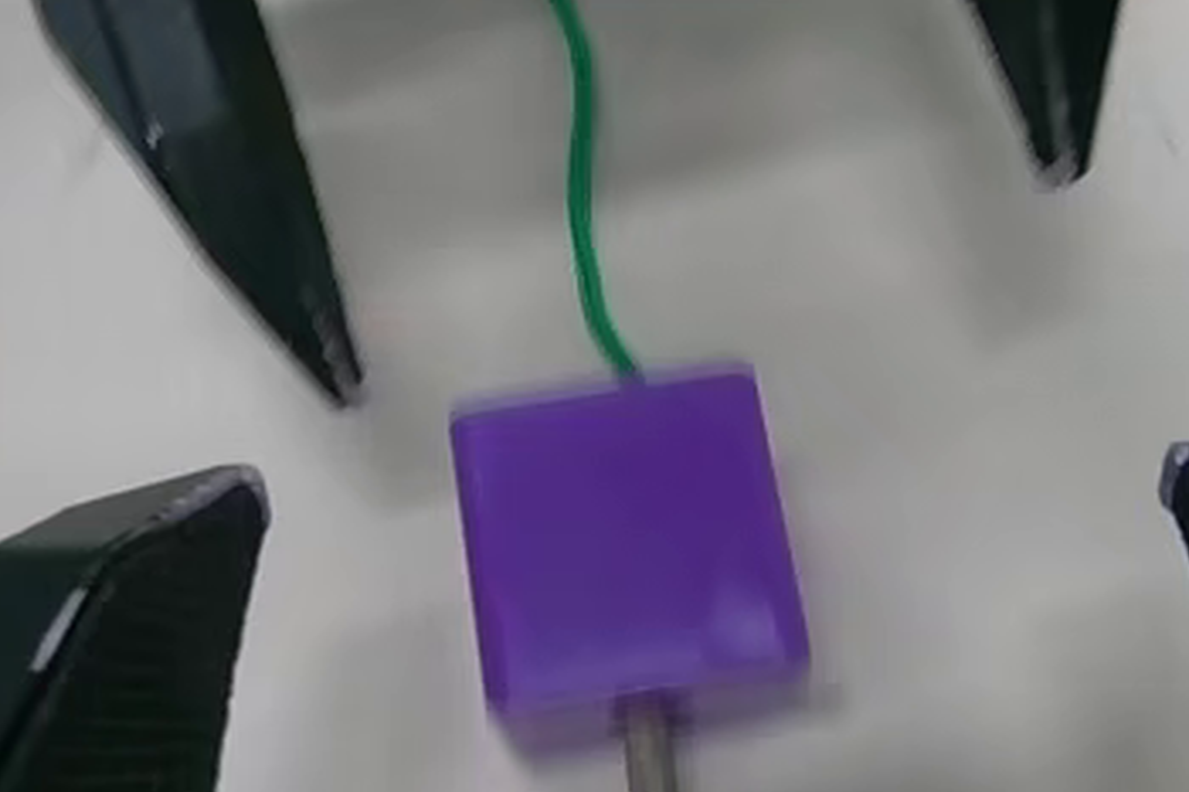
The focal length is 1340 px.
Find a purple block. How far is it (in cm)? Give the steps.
Position in the image: (626, 531)
Endpoints: (604, 389), (652, 702)
Size in the image = √((652 − 604)² + (702 − 389)²) = 317 px
Actual size ≈ 2.9 cm
Depth = focal length × actual size / size in the image = 1340 × 2.9 / 317 = 12.3 cm
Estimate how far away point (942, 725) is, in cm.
13.4
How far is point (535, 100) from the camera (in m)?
0.17
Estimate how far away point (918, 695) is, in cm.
13.5
